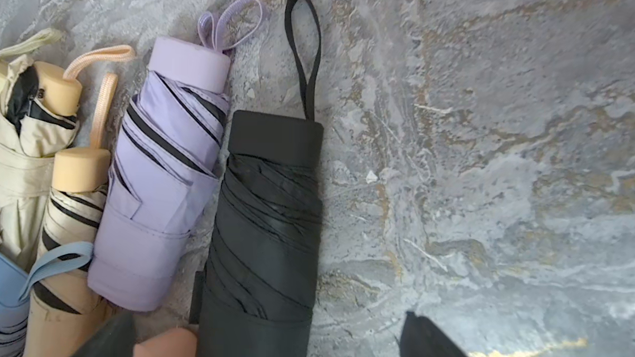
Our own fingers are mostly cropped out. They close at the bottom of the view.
<question>Is the black umbrella at x=261, y=259 less than 6 centimetres from the gripper's fingertips? Return JSON.</question>
<answer>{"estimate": false}</answer>
<question>my fingertips and the purple umbrella at x=163, y=178, less than 30 centimetres apart? Return JSON.</question>
<answer>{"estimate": true}</answer>
